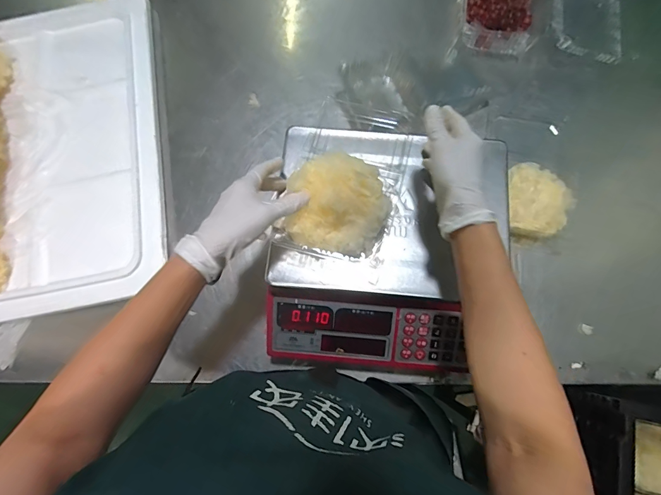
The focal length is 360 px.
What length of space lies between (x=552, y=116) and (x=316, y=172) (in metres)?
0.46

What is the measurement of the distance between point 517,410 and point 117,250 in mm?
557

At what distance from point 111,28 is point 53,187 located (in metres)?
0.31

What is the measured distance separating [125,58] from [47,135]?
0.19 m

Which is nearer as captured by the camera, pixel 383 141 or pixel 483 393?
pixel 483 393

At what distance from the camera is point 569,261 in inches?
21.04

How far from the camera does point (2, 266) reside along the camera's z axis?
542mm

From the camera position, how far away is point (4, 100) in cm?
63.7

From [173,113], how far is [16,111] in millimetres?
277

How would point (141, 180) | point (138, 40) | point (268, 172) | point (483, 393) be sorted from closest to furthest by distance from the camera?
point (483, 393) → point (268, 172) → point (141, 180) → point (138, 40)

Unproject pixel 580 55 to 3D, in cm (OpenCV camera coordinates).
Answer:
(41.6, -32.0, 59.6)

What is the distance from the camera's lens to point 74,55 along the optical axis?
0.65 m

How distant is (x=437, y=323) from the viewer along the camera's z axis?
45.9cm

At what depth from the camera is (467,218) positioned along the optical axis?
12.95 inches

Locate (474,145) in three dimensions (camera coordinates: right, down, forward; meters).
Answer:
(0.144, -0.101, 0.356)

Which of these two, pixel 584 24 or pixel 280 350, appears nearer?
pixel 280 350

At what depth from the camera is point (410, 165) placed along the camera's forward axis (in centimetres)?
47.0

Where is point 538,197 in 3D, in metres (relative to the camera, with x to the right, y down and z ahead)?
(0.298, -0.072, 0.513)

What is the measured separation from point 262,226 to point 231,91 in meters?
0.39

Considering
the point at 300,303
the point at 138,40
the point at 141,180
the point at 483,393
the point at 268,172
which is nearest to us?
the point at 483,393

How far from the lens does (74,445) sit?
0.30 meters

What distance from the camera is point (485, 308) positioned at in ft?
1.05

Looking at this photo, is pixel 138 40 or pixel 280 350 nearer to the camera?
pixel 280 350
